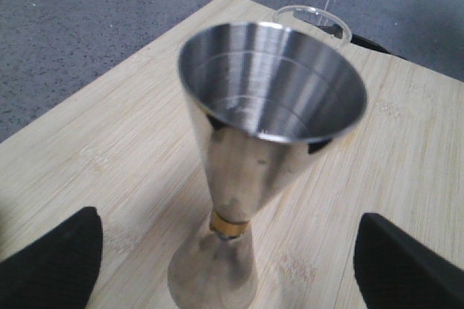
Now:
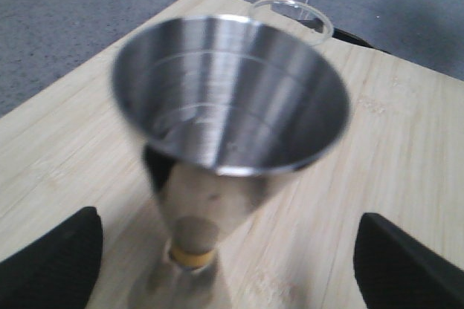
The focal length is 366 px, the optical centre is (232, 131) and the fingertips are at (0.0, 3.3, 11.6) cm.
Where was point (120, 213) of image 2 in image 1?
[158, 196]
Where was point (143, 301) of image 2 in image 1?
[185, 268]
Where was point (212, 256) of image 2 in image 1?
[245, 228]
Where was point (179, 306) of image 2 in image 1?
[215, 273]
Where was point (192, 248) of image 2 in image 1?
[231, 216]
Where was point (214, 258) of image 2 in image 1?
[247, 231]
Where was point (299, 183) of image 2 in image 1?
[319, 176]
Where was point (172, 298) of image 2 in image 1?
[210, 266]
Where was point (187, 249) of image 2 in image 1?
[226, 218]
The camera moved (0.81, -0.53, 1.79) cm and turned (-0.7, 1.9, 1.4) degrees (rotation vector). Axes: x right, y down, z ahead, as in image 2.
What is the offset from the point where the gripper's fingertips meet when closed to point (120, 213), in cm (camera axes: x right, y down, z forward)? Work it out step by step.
In image 1: (158, 196)
Lens distortion: small
Corrected for the turn = (158, 196) rotated by (0.7, -1.9, -1.4) degrees = (147, 194)
Shift in x = 147 − 120 = 27 px
Pixels from centre = 147 − 232 = -85 px
Depth = (focal length × move right − pixels from centre × move ahead) ÷ shift = (366 × 0.81 − (-85) × 1.79) ÷ 27 = (296.46 − (-152.15)) ÷ 27 = 448.61 ÷ 27 = 16.6 cm
Right of the camera = (x − centre x) × depth ÷ focal length = (120 − 232) × 16.6 ÷ 366 = -5.1 cm
Down from the camera = (y − centre y) × depth ÷ focal length = (213 − 131) × 16.6 ÷ 366 = 3.7 cm
Offset = (right, down, depth) − fingertips = (-5.1, 3.7, 16.6) − (0.0, 3.3, 11.6) = (-5.1, 0.4, 5.0) cm
Between the fingers? no
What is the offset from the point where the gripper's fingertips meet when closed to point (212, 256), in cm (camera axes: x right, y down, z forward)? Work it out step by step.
In image 1: (245, 228)
Lens distortion: small
Corrected for the turn = (245, 228) rotated by (0.7, -1.9, -1.4) degrees = (235, 223)
Shift in y = 223 − 256 = -33 px
Pixels from centre = 223 − 131 = 92 px
Depth = (focal length × move down − pixels from centre × move ahead) ÷ shift = (366 × (-0.53) − 92 × 1.79) ÷ (-33) = (-193.98 − 164.68) ÷ (-33) = -358.66 ÷ (-33) = 10.9 cm
Right of the camera = (x − centre x) × depth ÷ focal length = (212 − 232) × 10.9 ÷ 366 = -0.6 cm
Down from the camera = (y − centre y) × depth ÷ focal length = (256 − 131) × 10.9 ÷ 366 = 3.7 cm
Offset = (right, down, depth) − fingertips = (-0.6, 3.7, 10.9) − (0.0, 3.3, 11.6) = (-0.6, 0.4, -0.7) cm
Between the fingers? yes
